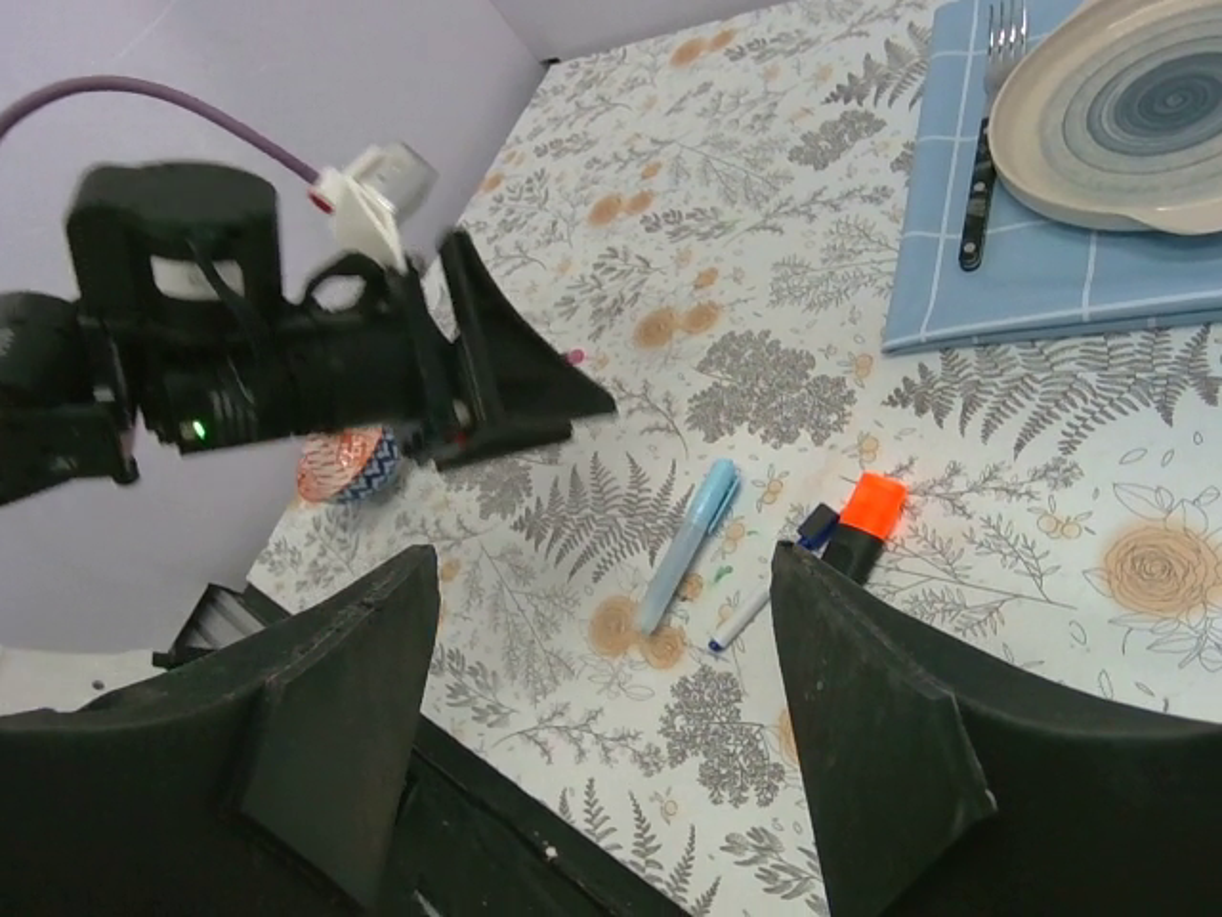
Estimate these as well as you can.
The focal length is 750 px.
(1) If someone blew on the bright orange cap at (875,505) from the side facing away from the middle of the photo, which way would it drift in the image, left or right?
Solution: Left.
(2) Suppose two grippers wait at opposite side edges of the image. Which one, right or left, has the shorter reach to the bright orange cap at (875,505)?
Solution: Right.
